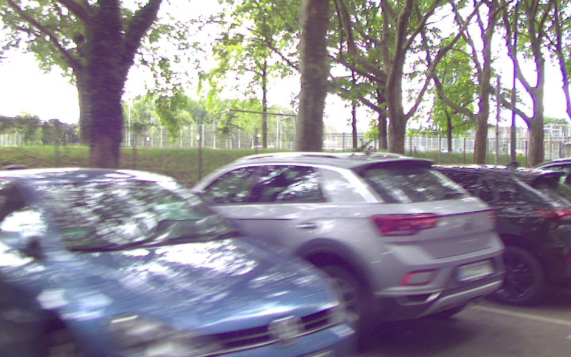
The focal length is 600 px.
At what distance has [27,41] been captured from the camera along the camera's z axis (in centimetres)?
2999

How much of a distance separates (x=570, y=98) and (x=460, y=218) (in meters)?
40.8

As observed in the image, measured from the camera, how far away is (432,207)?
4.80 meters

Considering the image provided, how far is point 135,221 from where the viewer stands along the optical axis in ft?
17.3

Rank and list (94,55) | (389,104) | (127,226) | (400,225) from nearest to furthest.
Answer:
(400,225)
(127,226)
(94,55)
(389,104)

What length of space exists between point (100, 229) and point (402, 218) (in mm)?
2419

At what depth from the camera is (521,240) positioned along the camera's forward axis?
6.77 m

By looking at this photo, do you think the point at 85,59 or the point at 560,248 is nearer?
the point at 560,248

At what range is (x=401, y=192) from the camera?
4990mm

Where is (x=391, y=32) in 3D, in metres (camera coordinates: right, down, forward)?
(4.65, -6.30, 27.68)

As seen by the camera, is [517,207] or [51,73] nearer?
[517,207]

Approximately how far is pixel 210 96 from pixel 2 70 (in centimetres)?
1311

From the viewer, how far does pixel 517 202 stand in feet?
22.4

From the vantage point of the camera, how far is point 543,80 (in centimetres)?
3546

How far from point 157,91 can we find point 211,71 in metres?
4.27

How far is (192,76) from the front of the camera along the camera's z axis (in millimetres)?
32209

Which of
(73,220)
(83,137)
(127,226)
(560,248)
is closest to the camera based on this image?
(127,226)

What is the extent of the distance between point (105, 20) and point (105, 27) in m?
0.18

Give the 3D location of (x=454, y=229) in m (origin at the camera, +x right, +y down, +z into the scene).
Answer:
(1.29, 0.37, 4.94)

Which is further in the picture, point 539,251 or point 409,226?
point 539,251

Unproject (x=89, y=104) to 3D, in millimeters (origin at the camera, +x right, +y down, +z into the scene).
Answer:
(-5220, -1873, 15404)

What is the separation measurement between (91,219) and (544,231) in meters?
4.54

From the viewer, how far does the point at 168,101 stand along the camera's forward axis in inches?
1352
